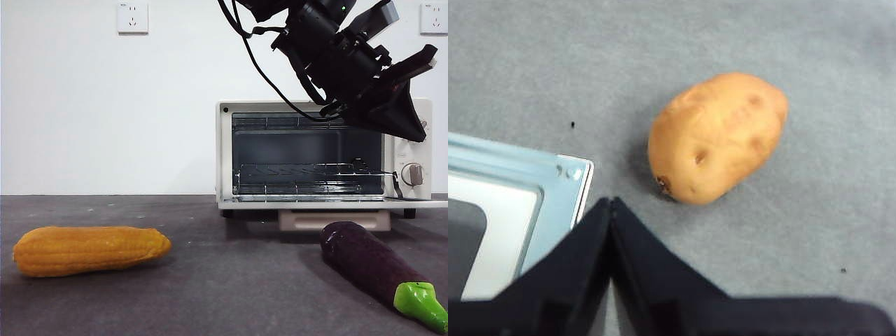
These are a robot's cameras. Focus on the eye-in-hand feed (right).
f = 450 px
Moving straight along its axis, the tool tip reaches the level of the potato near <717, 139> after 12cm.
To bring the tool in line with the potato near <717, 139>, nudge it right.
